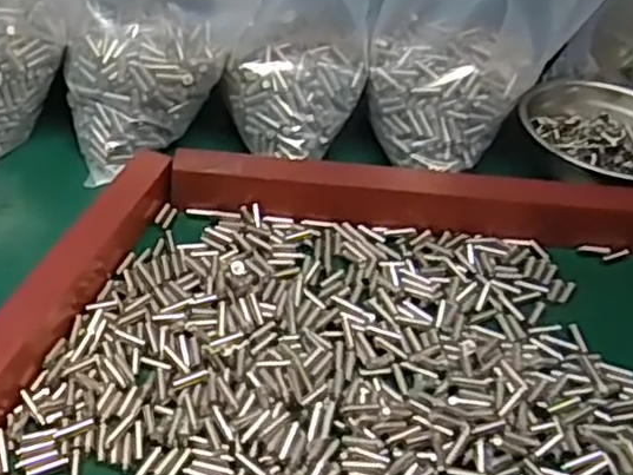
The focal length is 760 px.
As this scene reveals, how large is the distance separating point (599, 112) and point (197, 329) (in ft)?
1.271

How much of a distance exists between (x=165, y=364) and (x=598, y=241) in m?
0.315

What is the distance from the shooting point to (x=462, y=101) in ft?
1.832

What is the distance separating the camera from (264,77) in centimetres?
54.5

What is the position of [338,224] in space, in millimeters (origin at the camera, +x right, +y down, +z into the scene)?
(14, -10, 539)

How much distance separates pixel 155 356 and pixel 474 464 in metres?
0.174

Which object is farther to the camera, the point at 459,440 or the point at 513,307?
the point at 513,307

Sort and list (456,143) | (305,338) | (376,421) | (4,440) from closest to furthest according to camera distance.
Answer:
(4,440) → (376,421) → (305,338) → (456,143)

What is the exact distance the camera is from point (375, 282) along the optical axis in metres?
0.498

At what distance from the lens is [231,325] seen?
45.2cm

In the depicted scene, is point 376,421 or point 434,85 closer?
point 376,421

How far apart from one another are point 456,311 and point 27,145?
0.342 m

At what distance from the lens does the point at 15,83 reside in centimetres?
51.9

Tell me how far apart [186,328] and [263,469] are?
0.093 m

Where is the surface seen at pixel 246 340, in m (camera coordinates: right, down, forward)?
(-0.041, 0.059, 0.449)

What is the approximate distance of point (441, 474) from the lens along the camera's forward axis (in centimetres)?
40.5

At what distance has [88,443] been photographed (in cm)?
38.5

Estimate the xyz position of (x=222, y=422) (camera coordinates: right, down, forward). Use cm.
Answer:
(-5.0, 9.5, 40.1)

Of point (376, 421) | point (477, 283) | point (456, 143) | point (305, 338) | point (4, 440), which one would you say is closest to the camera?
point (4, 440)

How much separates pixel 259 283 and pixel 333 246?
0.066 meters

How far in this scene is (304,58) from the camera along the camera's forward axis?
554 millimetres

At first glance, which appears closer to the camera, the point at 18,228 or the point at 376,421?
the point at 376,421

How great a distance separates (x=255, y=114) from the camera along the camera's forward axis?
55.9cm
